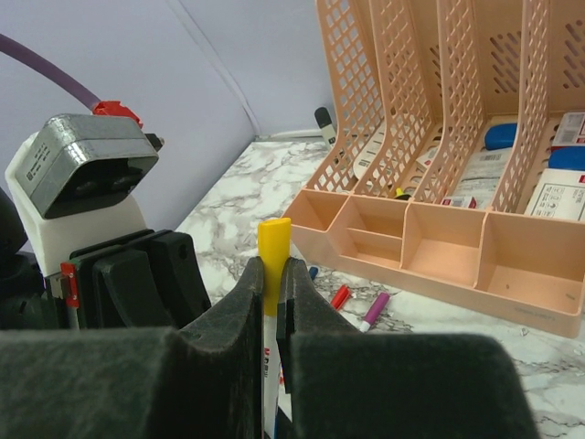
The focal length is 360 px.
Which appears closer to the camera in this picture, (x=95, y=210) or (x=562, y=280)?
(x=95, y=210)

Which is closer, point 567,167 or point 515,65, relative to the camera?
point 567,167

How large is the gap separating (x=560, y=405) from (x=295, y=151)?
59.8cm

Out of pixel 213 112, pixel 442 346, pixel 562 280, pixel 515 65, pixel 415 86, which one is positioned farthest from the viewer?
pixel 213 112

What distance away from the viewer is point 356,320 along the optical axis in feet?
1.409

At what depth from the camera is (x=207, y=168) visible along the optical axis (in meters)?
0.839

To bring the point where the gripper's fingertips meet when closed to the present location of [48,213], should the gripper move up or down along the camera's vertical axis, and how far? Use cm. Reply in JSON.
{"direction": "up", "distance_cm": 2.1}

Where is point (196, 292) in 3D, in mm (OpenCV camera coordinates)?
(-52, 37, 190)

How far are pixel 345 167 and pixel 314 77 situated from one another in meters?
0.227

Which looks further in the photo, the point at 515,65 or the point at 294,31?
the point at 294,31

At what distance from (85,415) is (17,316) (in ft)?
0.661

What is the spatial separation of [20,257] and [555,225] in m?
0.400

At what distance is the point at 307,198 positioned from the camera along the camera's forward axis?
510 mm

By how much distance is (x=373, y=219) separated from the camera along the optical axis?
45.7cm

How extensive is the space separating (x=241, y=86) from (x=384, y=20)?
0.446 metres

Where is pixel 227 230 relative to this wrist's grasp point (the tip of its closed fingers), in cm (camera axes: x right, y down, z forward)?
(-11.9, 0.0, 52.6)

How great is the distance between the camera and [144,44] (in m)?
0.697

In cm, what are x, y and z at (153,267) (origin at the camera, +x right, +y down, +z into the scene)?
(-7.3, 2.4, 18.6)

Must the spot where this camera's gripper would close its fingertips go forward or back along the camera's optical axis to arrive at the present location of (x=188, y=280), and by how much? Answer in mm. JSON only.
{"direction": "forward", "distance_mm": 39}

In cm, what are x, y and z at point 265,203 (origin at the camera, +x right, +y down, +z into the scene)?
(-5.4, -3.3, 68.0)

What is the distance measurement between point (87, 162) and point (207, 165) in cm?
72.6

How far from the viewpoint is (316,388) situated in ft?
0.105

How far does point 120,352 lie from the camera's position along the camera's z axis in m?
0.033

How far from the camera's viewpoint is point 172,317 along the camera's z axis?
186 mm

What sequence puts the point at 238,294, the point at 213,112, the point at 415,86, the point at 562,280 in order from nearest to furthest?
1. the point at 238,294
2. the point at 562,280
3. the point at 415,86
4. the point at 213,112

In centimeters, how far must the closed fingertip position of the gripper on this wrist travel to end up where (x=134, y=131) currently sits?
8.7

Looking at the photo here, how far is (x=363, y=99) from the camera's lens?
575 mm
